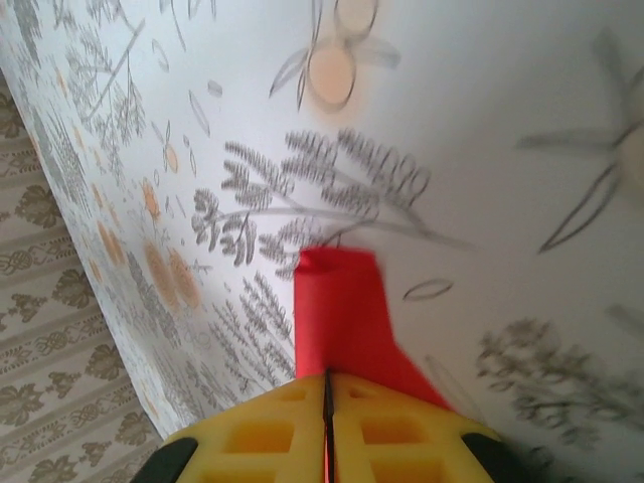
(1) How much extra depth does pixel [124, 229] have over pixel [248, 112], in metres? Answer in a sentence.
Solution: My estimate is 0.162 m.
(2) Compared with pixel [221, 82], is pixel [496, 424] closer to the camera?
Solution: yes
(3) If I drew a straight line from pixel [221, 82] to pixel [248, 112], how long would it be, in metres? Tell me briefly.
Solution: About 0.012 m apart.
(4) How far does pixel [384, 355] lie from the point of view of this shot, in metres? Tell me briefly.
Solution: Somewhere near 0.078 m.
(5) Could you work out the distance between pixel [496, 424] and pixel [408, 375], in metres? Answer in a sentence.
Solution: They're about 0.018 m apart.
